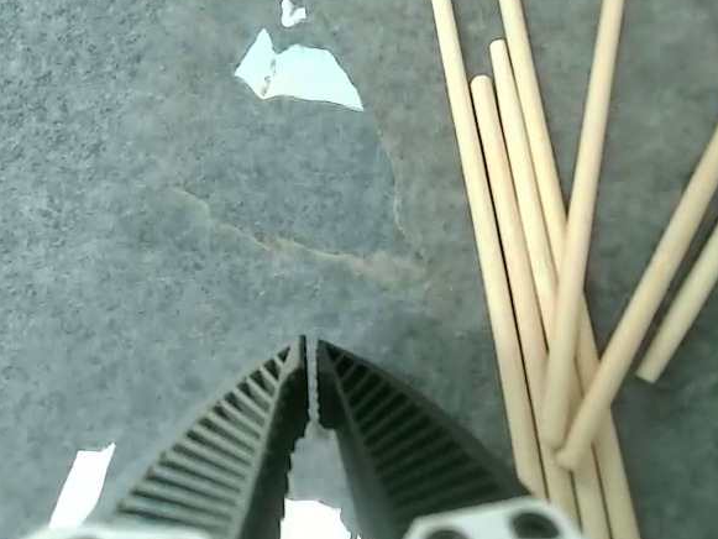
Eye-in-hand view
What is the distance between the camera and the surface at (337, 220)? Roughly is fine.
16cm
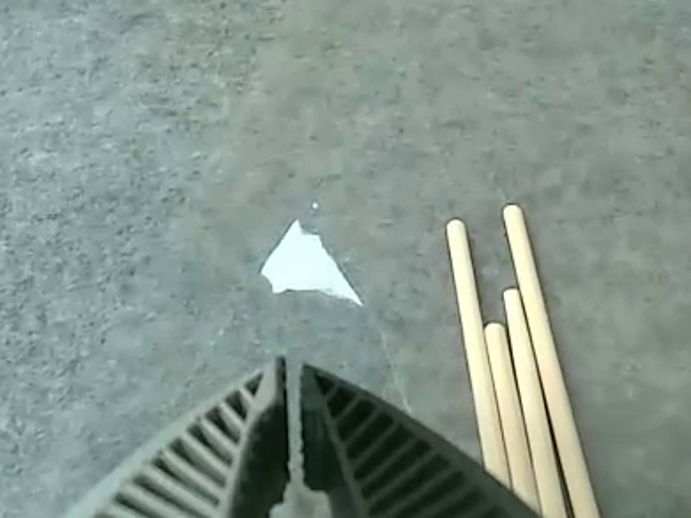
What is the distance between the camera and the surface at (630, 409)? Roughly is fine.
21cm
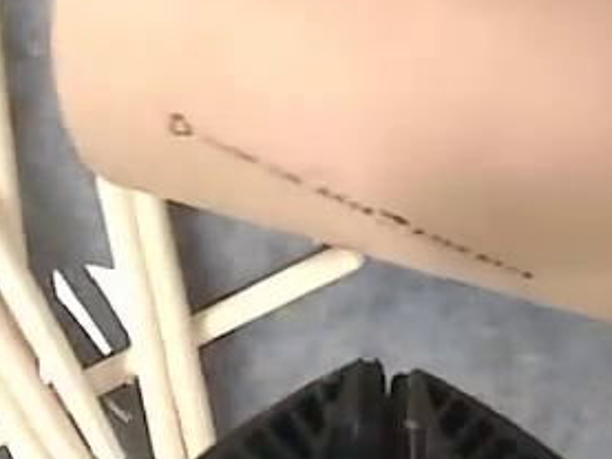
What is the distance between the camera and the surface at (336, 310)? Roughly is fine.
19cm
